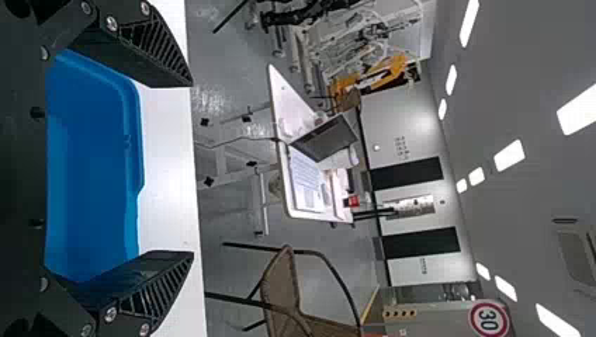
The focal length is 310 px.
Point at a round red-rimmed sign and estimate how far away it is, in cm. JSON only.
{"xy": [489, 319], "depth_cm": 384.9}
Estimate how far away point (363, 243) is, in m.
7.17
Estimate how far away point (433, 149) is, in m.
8.40
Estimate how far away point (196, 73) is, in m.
1.95
